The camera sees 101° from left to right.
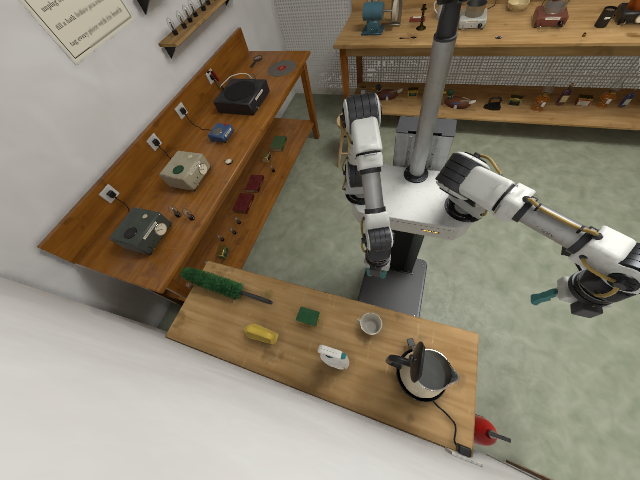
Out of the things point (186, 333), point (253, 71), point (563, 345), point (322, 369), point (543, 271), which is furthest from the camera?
point (253, 71)

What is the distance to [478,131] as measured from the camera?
2735mm

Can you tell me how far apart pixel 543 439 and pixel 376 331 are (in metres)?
1.31

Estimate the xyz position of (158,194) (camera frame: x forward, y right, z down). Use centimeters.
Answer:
(169.8, -103.3, -29.1)

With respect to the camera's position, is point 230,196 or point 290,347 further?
point 230,196

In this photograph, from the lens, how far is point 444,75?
0.68 meters

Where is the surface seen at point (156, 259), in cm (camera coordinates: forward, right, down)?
(143.7, -88.5, 10.5)

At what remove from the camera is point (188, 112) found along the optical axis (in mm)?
2024

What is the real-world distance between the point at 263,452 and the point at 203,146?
201.3 centimetres

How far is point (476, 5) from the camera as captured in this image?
208.5 centimetres

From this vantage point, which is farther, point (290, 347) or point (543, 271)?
point (543, 271)

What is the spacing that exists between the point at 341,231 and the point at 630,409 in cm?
206.3

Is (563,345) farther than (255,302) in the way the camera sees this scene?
Yes

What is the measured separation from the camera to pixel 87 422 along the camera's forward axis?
16.2cm

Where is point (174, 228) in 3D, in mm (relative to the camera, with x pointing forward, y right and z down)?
(1530, -838, -66)

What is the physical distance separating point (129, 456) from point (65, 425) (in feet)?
0.14

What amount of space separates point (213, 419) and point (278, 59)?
2.75 m

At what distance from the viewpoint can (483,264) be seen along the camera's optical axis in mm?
2033

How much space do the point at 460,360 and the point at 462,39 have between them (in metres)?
2.33

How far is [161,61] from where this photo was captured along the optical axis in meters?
1.78

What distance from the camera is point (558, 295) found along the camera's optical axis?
0.54m

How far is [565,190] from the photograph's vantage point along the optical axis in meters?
2.24

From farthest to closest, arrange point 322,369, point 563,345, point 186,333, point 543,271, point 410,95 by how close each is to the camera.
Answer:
point 410,95 → point 543,271 → point 563,345 → point 186,333 → point 322,369
